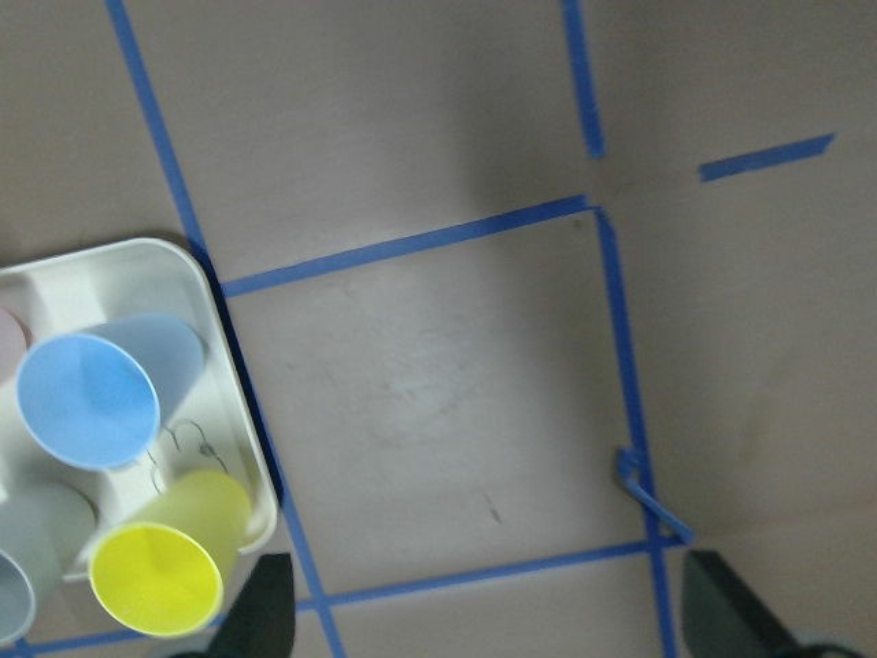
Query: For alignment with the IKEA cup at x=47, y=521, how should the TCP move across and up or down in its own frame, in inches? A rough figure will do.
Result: 10in left, 3in down
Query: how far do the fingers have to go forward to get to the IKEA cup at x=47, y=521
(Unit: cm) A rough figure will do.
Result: 23cm
